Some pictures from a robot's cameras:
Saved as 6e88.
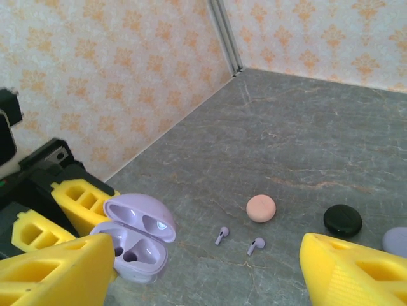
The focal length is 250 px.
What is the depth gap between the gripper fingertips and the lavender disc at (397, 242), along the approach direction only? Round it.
6 in.
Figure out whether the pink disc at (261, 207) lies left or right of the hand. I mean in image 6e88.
Right.
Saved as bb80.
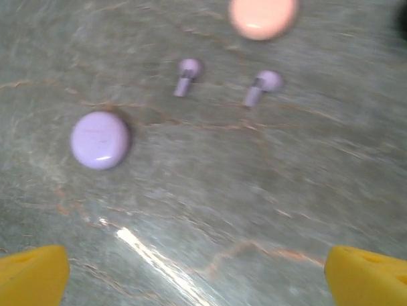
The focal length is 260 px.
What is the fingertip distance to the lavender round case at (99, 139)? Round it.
6 in.
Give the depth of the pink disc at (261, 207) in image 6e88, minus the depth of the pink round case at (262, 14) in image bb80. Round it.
8 in.
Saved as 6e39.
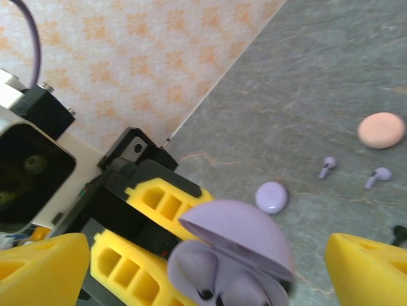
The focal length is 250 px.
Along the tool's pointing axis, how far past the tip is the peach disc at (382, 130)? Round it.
9 in.
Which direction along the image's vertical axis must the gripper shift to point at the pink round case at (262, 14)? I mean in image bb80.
Up.
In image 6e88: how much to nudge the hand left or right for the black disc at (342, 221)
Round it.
Right by 8 in.
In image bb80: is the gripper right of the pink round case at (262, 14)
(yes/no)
No.
